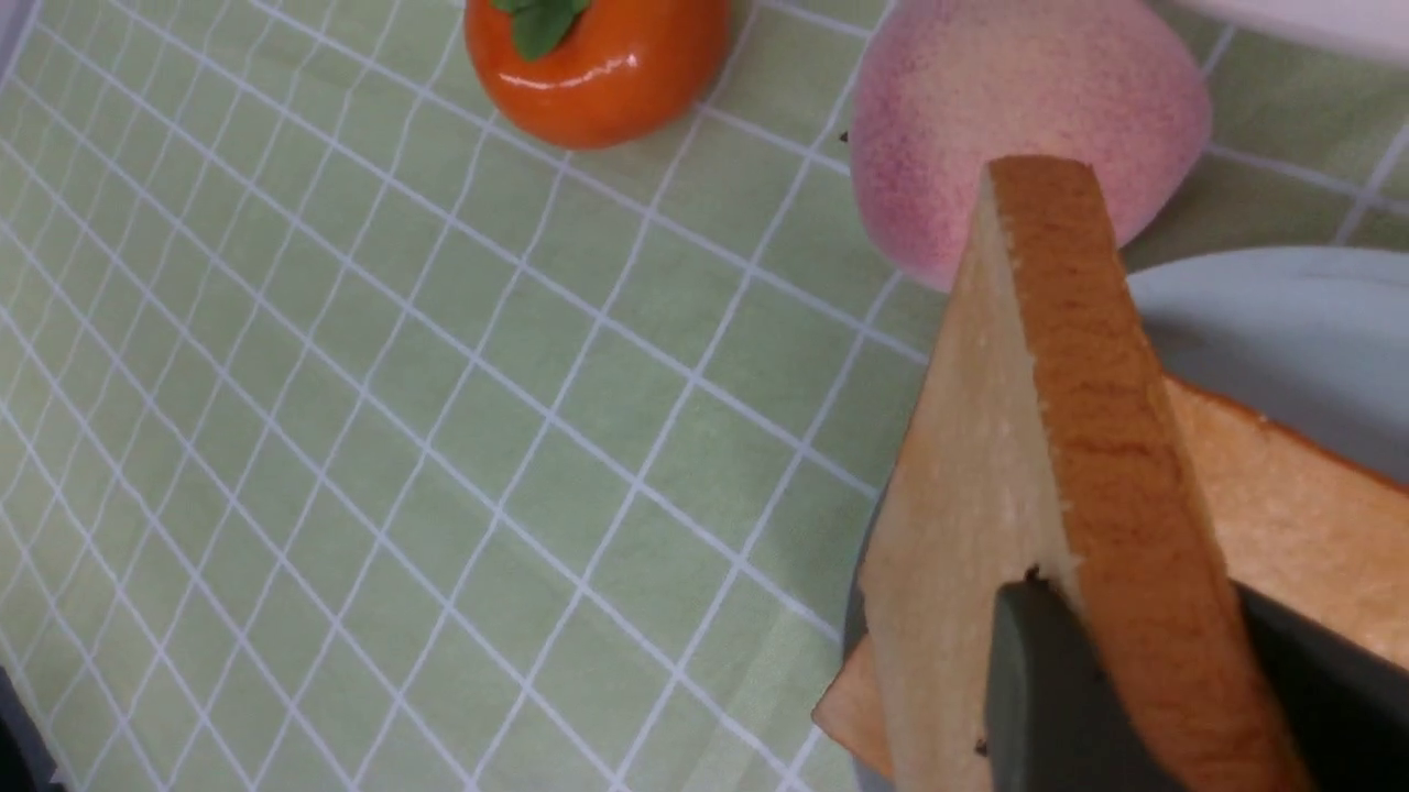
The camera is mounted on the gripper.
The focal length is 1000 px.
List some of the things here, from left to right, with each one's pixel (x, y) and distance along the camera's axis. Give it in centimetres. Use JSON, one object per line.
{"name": "orange persimmon", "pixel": [568, 74], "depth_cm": 31.4}
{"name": "pink peach", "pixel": [945, 89], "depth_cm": 21.7}
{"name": "gray plate", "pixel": [1313, 340], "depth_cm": 22.7}

